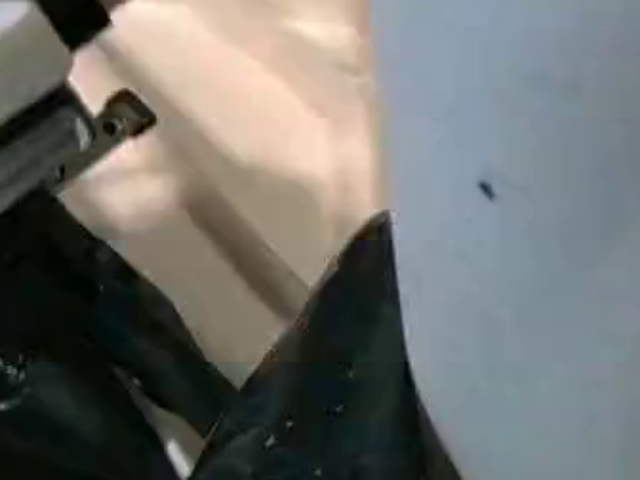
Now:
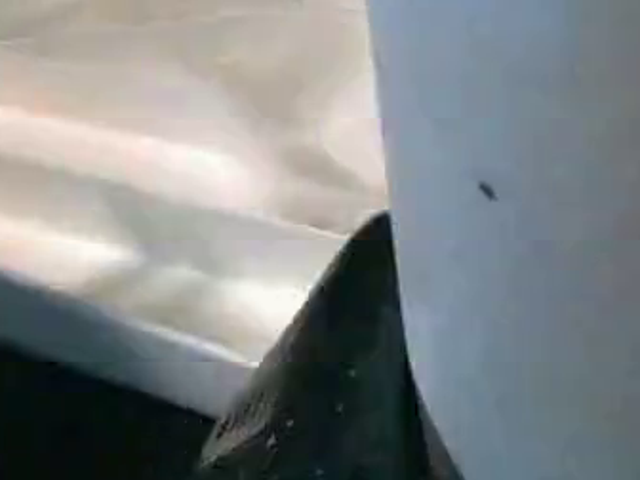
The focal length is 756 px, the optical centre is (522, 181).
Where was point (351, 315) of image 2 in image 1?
on the gripper
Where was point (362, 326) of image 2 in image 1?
on the gripper
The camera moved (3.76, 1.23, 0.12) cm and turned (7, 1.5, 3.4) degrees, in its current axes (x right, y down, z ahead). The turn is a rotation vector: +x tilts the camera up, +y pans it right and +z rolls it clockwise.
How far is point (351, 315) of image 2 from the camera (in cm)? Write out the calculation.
Same point in image 1: it moves with the camera, so can't triangulate
Depth by eye ≈ 7.4 cm
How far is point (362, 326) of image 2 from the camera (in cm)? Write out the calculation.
Same point in image 1: it moves with the camera, so can't triangulate
Depth by eye ≈ 7.3 cm
